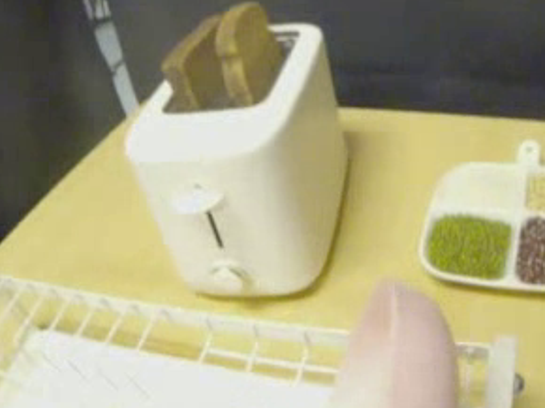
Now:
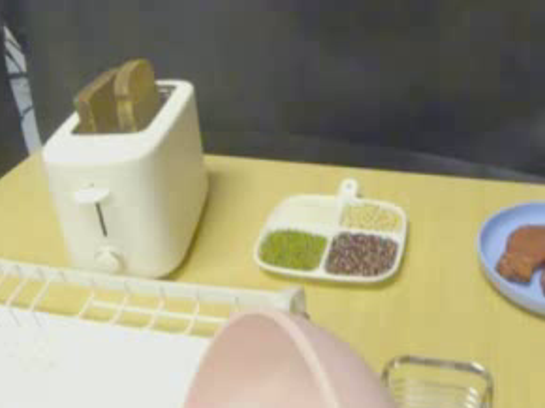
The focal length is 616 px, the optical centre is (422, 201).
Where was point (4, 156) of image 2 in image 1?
[91, 128]
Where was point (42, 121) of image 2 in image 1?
[134, 82]
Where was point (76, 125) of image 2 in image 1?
[169, 99]
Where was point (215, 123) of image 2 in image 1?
[349, 66]
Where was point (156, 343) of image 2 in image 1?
[298, 398]
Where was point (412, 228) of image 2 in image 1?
out of view
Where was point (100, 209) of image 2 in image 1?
[211, 218]
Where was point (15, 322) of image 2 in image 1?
[111, 364]
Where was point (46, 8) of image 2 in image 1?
out of view
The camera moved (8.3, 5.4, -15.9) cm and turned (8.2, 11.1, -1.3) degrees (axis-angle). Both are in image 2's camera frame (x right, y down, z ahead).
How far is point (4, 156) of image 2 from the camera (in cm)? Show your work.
Same point in image 1: (91, 128)
Lens distortion: too large to triangulate
Depth ~ 92.1 cm
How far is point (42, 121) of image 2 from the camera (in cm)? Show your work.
Same point in image 1: (134, 82)
Lens distortion: too large to triangulate
Depth ~ 94.5 cm
